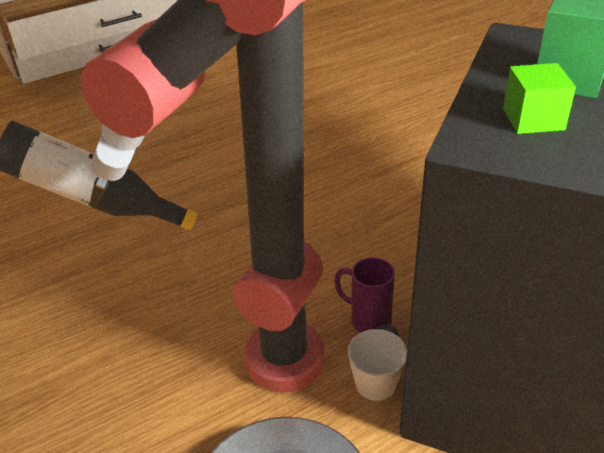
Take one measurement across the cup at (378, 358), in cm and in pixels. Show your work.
Physical size ≈ 10.2 cm
Endpoints: (371, 330), (388, 397)
Size in the image = √((388 − 371)² + (397 − 330)²) = 69 px
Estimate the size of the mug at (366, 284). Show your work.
Physical size ≈ 10.8 cm
Endpoints: (357, 262), (383, 322)
Size in the image = √((383 − 357)² + (322 − 262)²) = 65 px
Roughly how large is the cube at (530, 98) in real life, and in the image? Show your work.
Physical size ≈ 7.2 cm
Endpoints: (504, 100), (573, 95)
Size in the image = √((573 − 504)² + (100 − 95)²) = 69 px
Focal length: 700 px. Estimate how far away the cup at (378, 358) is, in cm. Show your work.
Depth = focal length × physical size ÷ size in the image = 700 × 10.2 ÷ 69 = 103.5 cm
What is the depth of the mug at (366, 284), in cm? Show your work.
Depth = focal length × physical size ÷ size in the image = 700 × 10.8 ÷ 65 = 116.3 cm
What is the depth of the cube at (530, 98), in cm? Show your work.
Depth = focal length × physical size ÷ size in the image = 700 × 7.2 ÷ 69 = 73.0 cm
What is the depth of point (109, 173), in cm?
90.9
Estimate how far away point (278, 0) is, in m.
0.668
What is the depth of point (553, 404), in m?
0.847
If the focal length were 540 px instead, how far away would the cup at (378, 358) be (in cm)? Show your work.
Depth = focal length × physical size ÷ size in the image = 540 × 10.2 ÷ 69 = 79.8 cm
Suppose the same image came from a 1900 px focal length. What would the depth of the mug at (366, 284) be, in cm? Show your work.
Depth = focal length × physical size ÷ size in the image = 1900 × 10.8 ÷ 65 = 315.7 cm
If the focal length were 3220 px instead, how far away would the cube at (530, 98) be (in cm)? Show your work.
Depth = focal length × physical size ÷ size in the image = 3220 × 7.2 ÷ 69 = 336.0 cm
